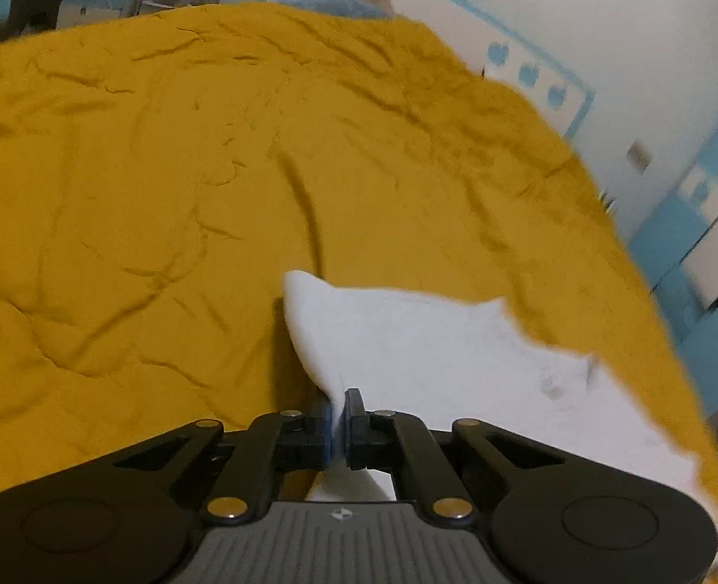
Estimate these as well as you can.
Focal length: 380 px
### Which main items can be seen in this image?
Black gripper, white cloth, yellow bedding

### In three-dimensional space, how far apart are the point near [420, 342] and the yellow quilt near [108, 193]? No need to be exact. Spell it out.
twenty-six centimetres

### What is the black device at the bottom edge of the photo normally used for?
Grasping and holding objects

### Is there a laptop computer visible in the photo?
No, there is no laptop computer visible in the photo.

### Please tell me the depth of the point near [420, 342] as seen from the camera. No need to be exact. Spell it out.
twenty-seven centimetres

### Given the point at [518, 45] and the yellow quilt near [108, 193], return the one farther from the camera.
the point at [518, 45]

